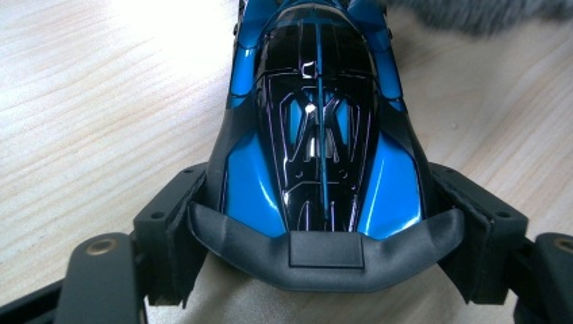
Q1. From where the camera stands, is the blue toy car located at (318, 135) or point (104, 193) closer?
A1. Closer: the blue toy car located at (318, 135)

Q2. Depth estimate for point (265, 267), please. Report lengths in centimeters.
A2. Its depth is about 6.1 centimeters.

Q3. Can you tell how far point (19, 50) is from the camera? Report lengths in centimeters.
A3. I'd estimate 15.1 centimeters.

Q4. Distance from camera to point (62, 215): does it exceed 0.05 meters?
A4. Yes

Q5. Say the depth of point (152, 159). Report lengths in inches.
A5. Point (152, 159) sits about 4.7 inches away.

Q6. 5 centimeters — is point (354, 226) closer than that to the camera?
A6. No

